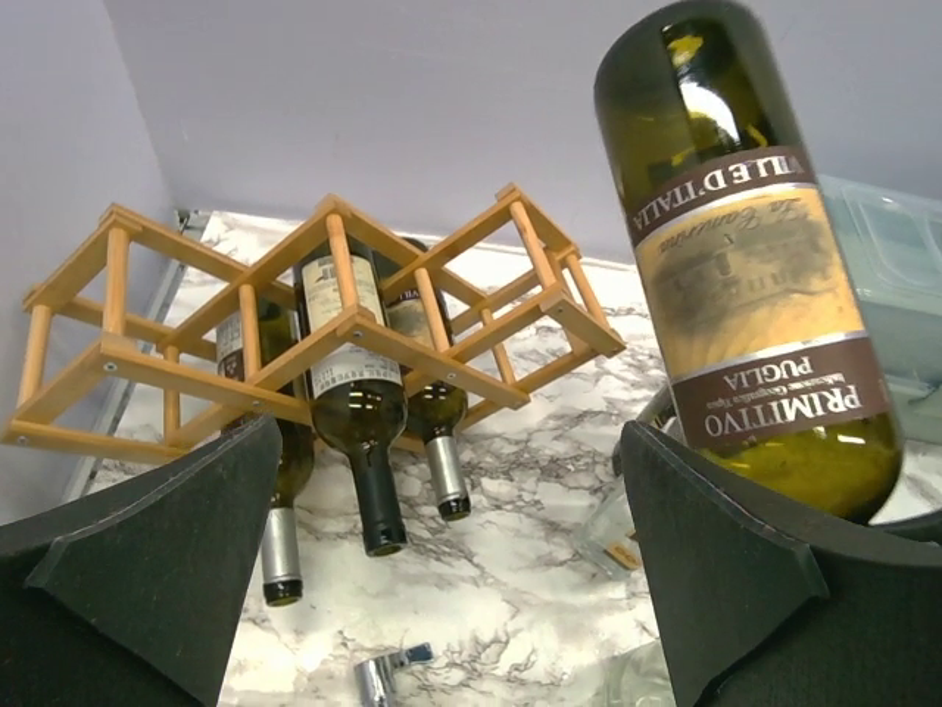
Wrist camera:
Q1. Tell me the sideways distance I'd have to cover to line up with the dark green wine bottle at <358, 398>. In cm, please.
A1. Left 7.8 cm.

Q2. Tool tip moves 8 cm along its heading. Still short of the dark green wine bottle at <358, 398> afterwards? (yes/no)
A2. Yes.

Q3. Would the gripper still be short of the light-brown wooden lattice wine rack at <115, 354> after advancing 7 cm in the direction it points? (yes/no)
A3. Yes.

